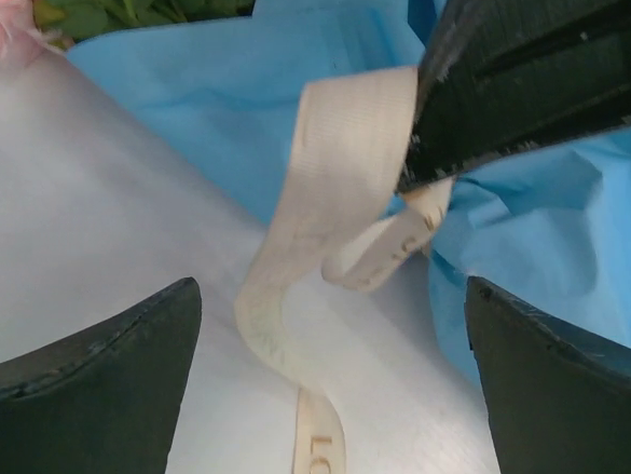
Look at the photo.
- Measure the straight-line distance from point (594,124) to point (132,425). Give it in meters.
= 0.125
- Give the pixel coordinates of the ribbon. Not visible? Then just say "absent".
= (330,200)
